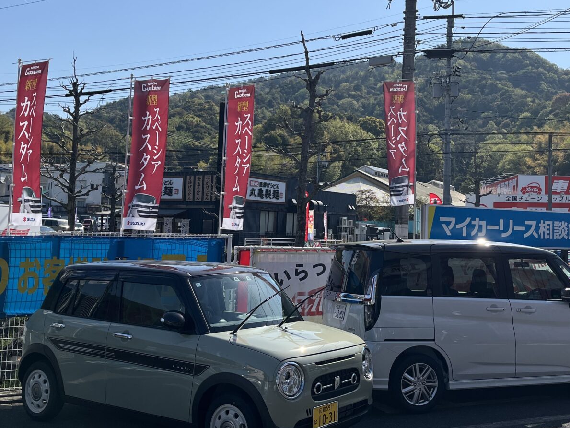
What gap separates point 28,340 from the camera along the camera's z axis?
7.41 metres

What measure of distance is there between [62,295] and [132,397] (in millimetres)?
1595

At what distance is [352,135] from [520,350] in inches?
2715

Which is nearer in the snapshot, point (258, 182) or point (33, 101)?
point (33, 101)

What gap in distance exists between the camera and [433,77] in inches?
1112

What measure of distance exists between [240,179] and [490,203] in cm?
2796

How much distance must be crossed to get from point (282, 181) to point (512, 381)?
93.6ft

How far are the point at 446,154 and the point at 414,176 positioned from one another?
12356 mm

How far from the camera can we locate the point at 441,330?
24.3 feet

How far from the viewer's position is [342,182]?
63.7 m

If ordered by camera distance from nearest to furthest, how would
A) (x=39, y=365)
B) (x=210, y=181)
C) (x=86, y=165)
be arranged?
(x=39, y=365), (x=86, y=165), (x=210, y=181)

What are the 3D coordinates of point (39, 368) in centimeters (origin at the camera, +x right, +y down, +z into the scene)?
(-254, 160, 728)

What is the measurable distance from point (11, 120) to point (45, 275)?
65.3 metres

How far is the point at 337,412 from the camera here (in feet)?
19.0

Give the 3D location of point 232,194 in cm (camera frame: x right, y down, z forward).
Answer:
(-129, -51, 1643)

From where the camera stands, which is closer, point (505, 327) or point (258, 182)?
point (505, 327)

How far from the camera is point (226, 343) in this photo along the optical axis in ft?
19.2

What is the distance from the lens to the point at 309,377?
18.3 ft

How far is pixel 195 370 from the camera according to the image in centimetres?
589

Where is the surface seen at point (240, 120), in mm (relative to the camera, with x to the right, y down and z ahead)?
(-1090, -2324, 16251)

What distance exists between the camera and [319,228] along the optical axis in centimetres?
3849

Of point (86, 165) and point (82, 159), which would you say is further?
point (82, 159)

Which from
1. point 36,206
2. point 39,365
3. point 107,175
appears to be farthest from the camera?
point 107,175
